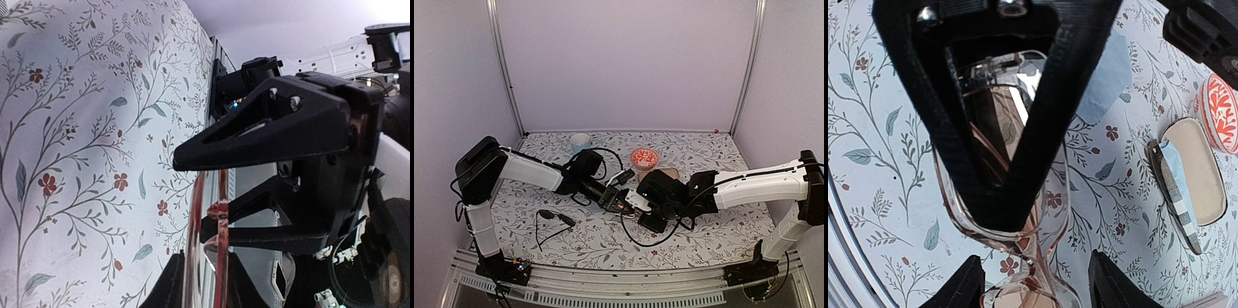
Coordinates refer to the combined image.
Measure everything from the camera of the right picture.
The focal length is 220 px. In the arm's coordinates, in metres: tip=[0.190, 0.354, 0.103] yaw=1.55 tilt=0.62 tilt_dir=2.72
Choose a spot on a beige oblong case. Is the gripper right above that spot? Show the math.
Beige oblong case: at (1196, 169)
Where the gripper would land: (1036, 264)
Offset right in the image ≈ 0.233 m
Offset up in the image ≈ 0.041 m
Image right, in the arm's axes = (cos(yaw), sin(yaw)) = (cos(1.55), sin(1.55)) = (0.021, 1.000)
Image up, in the arm's axes = (-sin(yaw), cos(yaw)) = (-1.000, 0.021)
Move = offset right × image right + offset up × image up = 0.233 × (0.021, 1.000) + 0.041 × (-1.000, 0.021) = (-0.036, 0.234) m
Goal = tip + move = (0.190, 0.354) + (-0.036, 0.234) = (0.154, 0.588) m
Length of the move = √((-0.036)² + 0.234²) = 0.237 m
Lined up (within 0.02 m)? 0.237 ≥ 0.02, so no
